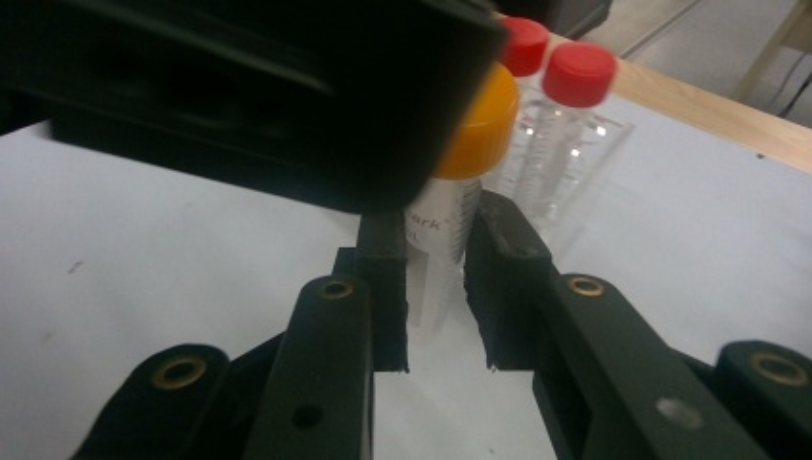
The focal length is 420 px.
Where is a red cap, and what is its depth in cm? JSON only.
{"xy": [583, 66], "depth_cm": 12.4}
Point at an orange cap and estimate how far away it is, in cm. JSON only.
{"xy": [485, 129], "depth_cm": 5.6}
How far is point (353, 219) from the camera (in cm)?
25.1
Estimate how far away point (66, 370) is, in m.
0.191
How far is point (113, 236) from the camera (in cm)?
24.0
